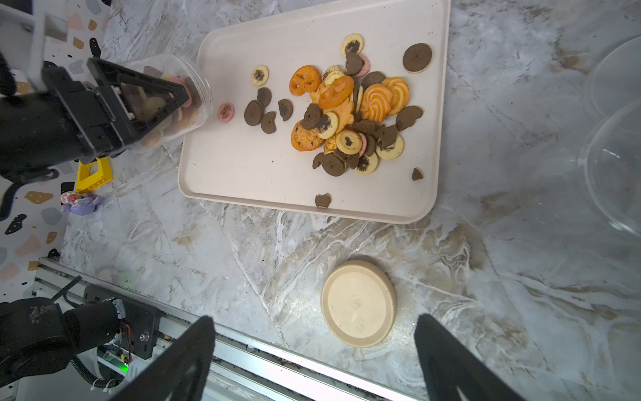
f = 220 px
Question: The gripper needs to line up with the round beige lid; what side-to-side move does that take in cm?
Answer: Right by 5 centimeters

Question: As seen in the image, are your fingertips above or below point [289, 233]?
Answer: Below

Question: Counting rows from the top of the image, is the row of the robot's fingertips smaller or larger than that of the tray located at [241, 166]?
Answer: Larger

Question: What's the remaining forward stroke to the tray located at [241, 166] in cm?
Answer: 26 centimeters

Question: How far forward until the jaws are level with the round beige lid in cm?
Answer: 11 centimeters

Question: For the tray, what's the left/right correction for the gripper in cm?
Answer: Left by 11 centimeters

